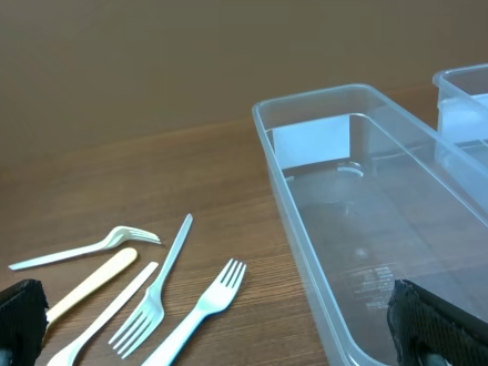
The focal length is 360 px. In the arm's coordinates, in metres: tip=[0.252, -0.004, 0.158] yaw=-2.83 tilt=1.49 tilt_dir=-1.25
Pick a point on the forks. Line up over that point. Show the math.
Forks: at (195, 314)
Going straight down, the gripper lands: below the image
Gap right in the image ~ -0.047 m
Gap up in the image ~ 0.127 m
Image right, in the arm's axes = (cos(yaw), sin(yaw)) = (cos(-2.83), sin(-2.83)) = (-0.952, -0.307)
Image up, in the arm's axes = (-sin(yaw), cos(yaw)) = (0.307, -0.952)
Move = gap right * image right + gap up * image up = -0.047 * (-0.952, -0.307) + 0.127 * (0.307, -0.952) = (0.084, -0.106) m
New position = tip + move = (0.252, -0.004) + (0.084, -0.106) = (0.336, -0.110) m
Length of the move = sqrt(0.084**2 + (-0.106)**2) = 0.135 m
Lined up before the move (within 0.02 m)? 0.135 >= 0.02, so no
